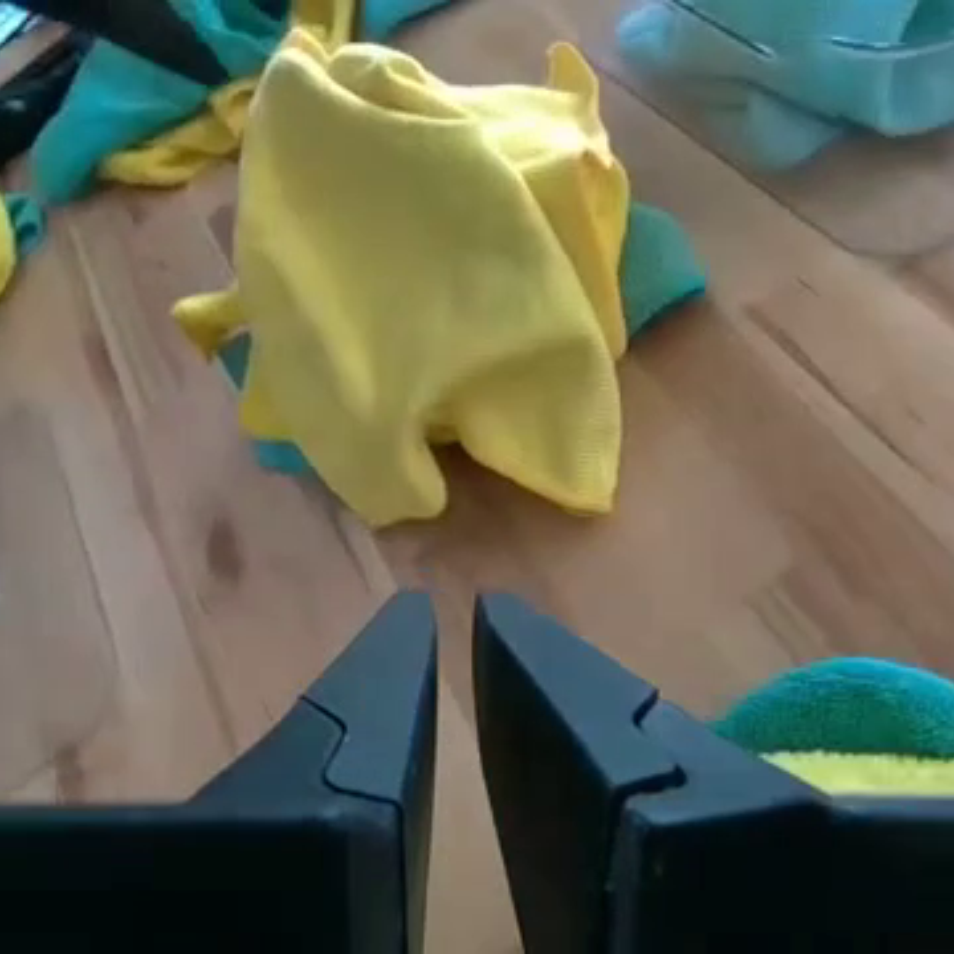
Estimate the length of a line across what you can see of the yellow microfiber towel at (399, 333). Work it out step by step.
True size ≈ 17.6 cm
Edges: (390, 521), (413, 58)
Size in pixels = √((413 − 390)² + (521 − 58)²) = 464 px
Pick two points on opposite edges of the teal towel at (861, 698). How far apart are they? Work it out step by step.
True size ≈ 2.7 cm
Edges: (860, 754), (863, 659)
Size in pixels = √((863 − 860)² + (754 − 659)²) = 95 px
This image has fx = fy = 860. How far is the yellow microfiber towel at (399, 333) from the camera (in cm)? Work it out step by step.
Distance = focal length × true size / size in pixels = 860 × 17.6 / 464 = 32.6 cm
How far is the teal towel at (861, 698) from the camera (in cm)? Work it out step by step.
Distance = focal length × true size / size in pixels = 860 × 2.7 / 95 = 24.4 cm
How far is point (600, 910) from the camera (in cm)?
6.4
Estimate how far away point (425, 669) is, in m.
0.080
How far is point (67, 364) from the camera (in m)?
0.520
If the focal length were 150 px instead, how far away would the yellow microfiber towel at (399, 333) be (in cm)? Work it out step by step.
Distance = focal length × true size / size in pixels = 150 × 17.6 / 464 = 5.7 cm
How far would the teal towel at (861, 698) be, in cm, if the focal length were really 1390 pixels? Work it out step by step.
Distance = focal length × true size / size in pixels = 1390 × 2.7 / 95 = 39.5 cm
